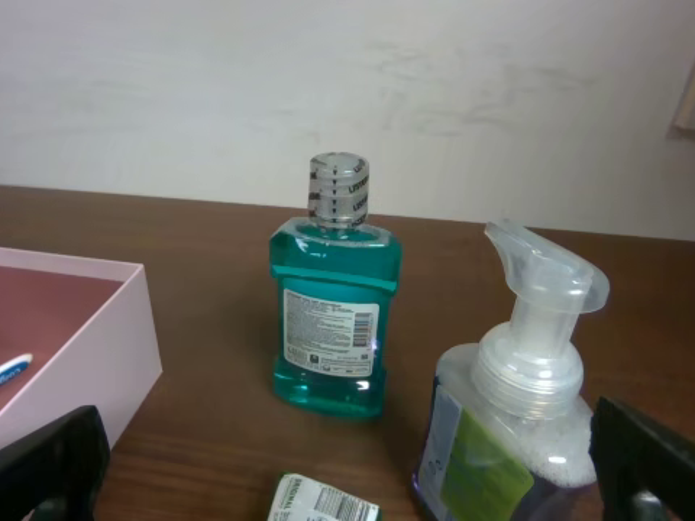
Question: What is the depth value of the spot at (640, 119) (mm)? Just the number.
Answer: 549

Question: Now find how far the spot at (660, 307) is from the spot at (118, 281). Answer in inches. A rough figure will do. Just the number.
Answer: 19

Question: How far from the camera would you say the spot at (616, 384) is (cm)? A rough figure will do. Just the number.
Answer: 37

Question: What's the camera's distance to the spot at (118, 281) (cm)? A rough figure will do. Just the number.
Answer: 30

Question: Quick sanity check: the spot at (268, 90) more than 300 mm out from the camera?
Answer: Yes.

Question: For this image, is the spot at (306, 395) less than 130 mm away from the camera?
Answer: No.

